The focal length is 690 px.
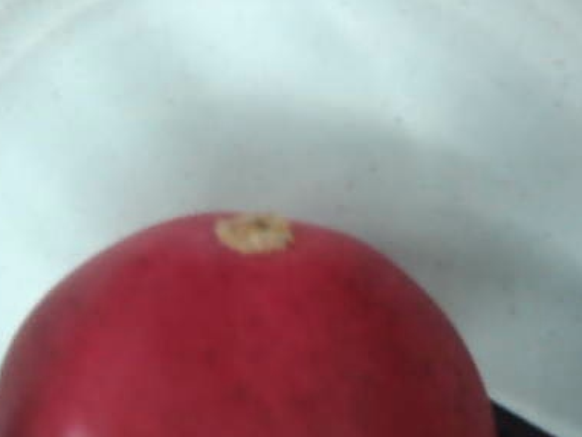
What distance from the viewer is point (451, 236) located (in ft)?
0.44

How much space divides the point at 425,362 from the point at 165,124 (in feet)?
0.26

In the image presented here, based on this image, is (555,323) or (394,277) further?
(555,323)

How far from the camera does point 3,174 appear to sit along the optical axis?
148 millimetres

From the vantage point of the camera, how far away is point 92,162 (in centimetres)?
14.7

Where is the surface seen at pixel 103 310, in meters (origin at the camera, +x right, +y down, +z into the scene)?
(-0.023, 0.012, 0.084)

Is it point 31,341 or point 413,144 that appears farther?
point 413,144

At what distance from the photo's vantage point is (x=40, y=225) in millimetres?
150

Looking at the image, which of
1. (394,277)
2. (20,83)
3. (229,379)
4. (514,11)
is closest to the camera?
(229,379)

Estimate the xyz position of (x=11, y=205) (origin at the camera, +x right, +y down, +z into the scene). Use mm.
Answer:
(-62, -3, 150)

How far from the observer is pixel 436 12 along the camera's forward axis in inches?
5.00

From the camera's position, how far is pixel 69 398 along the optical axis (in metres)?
0.08

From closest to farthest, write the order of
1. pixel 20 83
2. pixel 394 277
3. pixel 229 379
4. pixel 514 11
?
pixel 229 379 < pixel 394 277 < pixel 514 11 < pixel 20 83

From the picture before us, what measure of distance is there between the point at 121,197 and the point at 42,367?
0.224 ft

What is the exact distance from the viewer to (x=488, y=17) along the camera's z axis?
0.401 ft

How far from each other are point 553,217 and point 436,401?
5.9cm

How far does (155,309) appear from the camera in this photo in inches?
3.26

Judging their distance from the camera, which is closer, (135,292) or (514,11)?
(135,292)

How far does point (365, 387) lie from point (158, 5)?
9.3cm

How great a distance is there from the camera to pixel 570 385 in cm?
13.4

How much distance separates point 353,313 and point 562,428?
2.83 inches

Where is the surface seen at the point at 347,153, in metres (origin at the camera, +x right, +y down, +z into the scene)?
(0.011, -0.013, 0.136)
